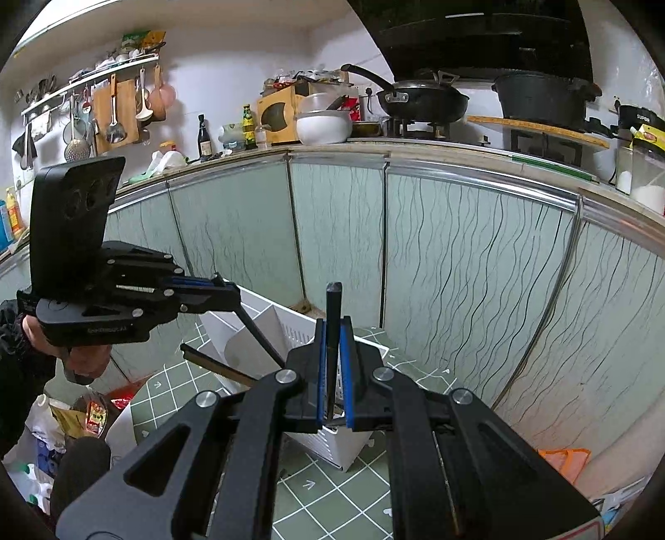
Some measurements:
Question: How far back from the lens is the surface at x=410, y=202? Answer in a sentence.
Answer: I'd estimate 562 mm.

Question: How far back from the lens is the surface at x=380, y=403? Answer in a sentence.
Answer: I'd estimate 71 mm.

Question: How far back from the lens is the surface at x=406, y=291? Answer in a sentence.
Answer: I'd estimate 672 mm.

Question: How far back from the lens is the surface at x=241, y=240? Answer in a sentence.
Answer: I'd estimate 893 mm.

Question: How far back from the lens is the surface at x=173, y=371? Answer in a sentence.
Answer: I'd estimate 393 mm.

